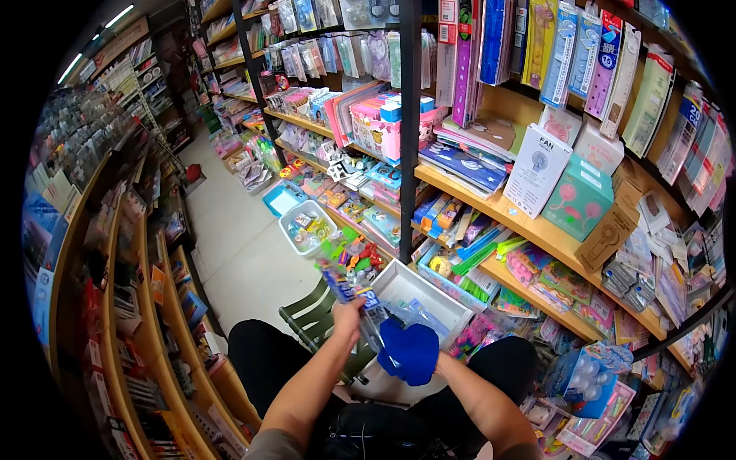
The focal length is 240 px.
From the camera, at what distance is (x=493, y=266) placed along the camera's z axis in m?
0.61

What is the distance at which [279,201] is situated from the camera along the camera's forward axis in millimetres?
1333

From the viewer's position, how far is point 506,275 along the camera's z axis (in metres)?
0.59

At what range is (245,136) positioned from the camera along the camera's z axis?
164.4cm

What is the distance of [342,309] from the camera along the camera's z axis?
460 mm

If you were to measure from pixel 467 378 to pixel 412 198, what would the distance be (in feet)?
1.59

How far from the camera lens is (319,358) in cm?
36.6

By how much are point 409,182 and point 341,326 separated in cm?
39.2

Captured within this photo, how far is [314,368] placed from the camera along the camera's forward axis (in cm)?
34.8

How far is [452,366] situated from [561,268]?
1.427 feet

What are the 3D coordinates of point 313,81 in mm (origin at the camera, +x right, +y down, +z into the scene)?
(-356, -773, 1005)

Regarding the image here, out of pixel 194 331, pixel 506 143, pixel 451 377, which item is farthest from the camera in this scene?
pixel 194 331

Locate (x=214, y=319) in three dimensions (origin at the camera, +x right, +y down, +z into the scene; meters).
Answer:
(-0.839, 0.443, 0.900)

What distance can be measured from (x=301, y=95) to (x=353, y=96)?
386 millimetres

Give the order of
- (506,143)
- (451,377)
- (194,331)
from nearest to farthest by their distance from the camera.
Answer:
(451,377) < (506,143) < (194,331)

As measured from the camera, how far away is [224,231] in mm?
1264

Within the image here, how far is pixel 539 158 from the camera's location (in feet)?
1.20

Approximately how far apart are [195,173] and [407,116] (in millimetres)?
2381

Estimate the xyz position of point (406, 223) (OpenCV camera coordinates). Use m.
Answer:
(0.076, -0.022, 0.749)

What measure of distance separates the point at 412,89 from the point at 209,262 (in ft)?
4.56

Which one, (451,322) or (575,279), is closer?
(575,279)

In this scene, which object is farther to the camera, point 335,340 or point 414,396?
point 414,396
